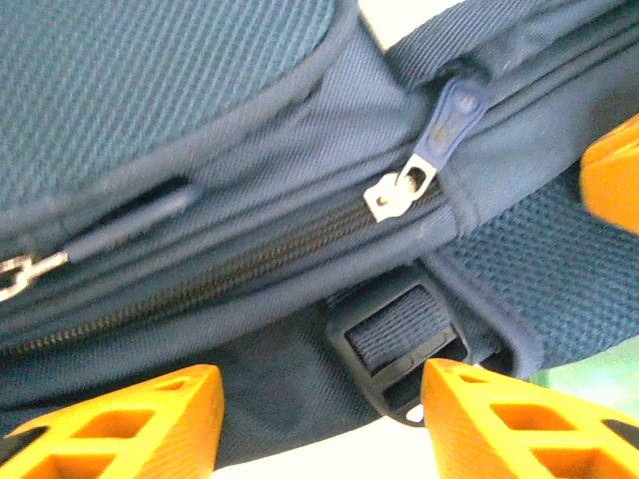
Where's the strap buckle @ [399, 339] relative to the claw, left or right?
Looks like right.
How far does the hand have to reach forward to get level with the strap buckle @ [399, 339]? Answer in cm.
Something like 1.4cm.
